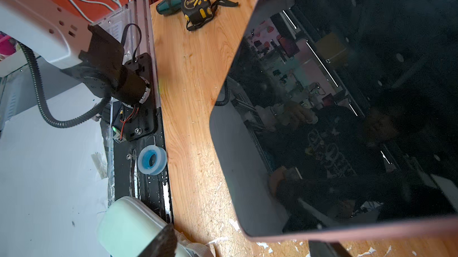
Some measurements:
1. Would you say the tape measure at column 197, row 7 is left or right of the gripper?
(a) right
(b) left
b
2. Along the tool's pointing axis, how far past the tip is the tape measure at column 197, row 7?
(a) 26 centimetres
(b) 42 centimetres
b
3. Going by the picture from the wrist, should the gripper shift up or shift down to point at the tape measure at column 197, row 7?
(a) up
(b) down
a
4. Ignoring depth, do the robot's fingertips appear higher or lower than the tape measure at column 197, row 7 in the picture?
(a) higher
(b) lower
b
